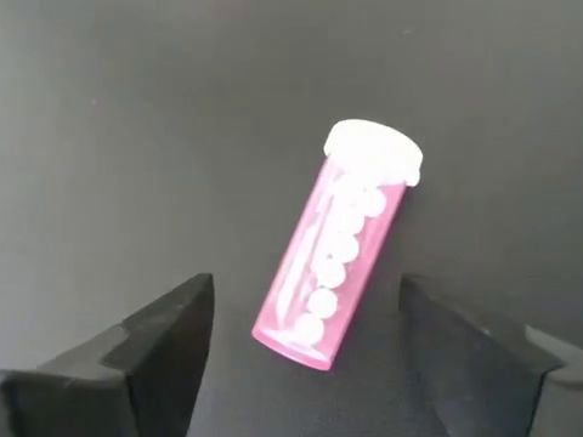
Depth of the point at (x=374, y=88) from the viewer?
13.1 cm
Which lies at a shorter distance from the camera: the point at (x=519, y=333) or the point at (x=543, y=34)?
the point at (x=519, y=333)
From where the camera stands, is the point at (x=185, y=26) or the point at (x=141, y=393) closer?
the point at (x=141, y=393)
